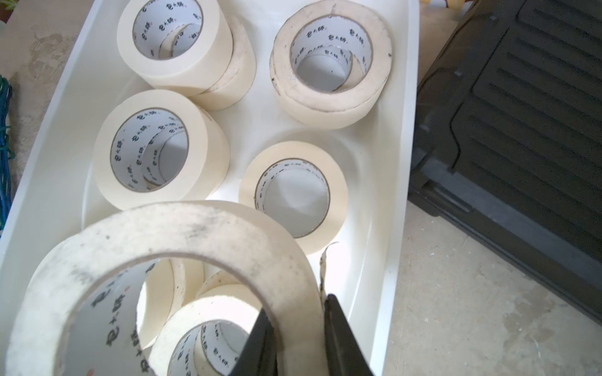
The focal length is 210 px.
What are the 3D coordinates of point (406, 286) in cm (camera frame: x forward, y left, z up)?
(23.7, -12.0, -10.4)

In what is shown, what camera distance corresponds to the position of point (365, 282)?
0.617ft

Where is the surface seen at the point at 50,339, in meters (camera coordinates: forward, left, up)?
(0.071, 0.083, -0.047)

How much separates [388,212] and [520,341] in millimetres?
213

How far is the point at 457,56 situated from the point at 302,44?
0.151 metres

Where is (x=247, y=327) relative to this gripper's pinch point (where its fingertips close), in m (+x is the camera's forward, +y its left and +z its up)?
(0.077, 0.043, -0.056)

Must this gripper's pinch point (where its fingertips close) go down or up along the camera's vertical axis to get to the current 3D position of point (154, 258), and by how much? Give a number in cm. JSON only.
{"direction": "up", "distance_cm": 2.7}

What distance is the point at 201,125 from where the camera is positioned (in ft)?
0.672

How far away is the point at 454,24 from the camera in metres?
0.291

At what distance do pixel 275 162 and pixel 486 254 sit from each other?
25.4 centimetres

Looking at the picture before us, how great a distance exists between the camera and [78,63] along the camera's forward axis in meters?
0.210

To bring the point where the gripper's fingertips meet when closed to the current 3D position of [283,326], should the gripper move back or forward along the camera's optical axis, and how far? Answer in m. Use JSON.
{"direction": "back", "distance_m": 0.023}

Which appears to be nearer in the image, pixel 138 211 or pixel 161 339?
pixel 138 211

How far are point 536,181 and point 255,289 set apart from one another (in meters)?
0.235

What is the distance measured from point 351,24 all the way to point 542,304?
33.9 centimetres

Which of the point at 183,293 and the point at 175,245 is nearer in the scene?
the point at 175,245

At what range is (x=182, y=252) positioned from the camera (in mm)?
74

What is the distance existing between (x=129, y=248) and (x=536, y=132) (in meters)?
0.288

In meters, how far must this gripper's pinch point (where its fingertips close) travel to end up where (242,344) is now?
0.193

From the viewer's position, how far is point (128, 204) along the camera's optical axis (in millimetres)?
197

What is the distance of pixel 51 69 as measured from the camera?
324 millimetres

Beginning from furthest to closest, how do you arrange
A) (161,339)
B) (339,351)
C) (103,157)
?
1. (103,157)
2. (161,339)
3. (339,351)

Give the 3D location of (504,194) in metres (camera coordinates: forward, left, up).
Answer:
(0.173, -0.168, -0.005)

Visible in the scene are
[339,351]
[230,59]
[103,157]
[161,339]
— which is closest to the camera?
[339,351]

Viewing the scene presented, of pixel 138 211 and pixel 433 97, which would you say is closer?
pixel 138 211

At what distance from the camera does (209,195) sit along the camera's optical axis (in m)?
0.267

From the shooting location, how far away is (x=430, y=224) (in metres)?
0.245
